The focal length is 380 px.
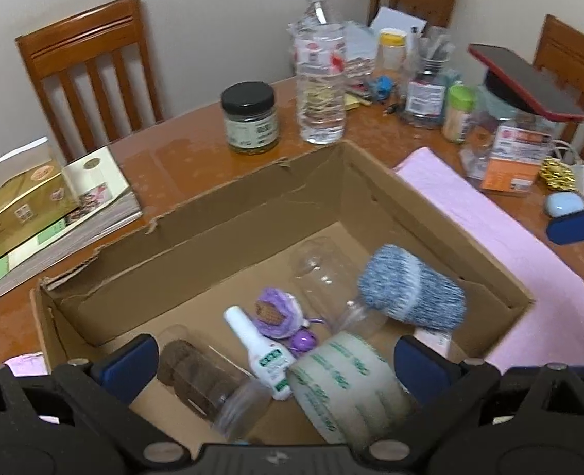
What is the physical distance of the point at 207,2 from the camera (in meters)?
1.048

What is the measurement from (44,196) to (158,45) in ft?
2.962

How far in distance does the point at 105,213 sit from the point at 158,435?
1.291 ft

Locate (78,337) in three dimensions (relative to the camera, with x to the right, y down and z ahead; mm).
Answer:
(-183, 86, 286)

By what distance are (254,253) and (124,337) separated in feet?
0.486

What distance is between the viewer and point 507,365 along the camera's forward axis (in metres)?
0.291

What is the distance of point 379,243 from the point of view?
1.177 ft

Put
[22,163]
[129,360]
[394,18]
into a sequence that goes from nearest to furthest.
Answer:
1. [129,360]
2. [22,163]
3. [394,18]

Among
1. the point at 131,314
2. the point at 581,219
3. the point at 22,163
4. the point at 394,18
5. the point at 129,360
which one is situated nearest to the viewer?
the point at 129,360

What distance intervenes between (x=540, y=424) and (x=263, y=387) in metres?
0.218

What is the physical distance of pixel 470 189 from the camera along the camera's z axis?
0.445 metres

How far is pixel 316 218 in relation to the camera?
389 mm

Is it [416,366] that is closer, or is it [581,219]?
[416,366]

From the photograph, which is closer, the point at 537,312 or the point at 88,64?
the point at 537,312

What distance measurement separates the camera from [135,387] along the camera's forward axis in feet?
0.373

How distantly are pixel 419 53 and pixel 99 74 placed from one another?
0.944 m

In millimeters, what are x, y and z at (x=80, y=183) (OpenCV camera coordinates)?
(-280, -74, 453)

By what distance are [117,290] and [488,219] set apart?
0.400 m

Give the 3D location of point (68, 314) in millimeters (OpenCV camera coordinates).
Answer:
(-184, 62, 274)

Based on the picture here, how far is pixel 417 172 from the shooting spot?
18.33 inches

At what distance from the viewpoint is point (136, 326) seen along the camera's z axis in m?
0.330

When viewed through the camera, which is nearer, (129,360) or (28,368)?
(129,360)

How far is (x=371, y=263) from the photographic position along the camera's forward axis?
0.861ft
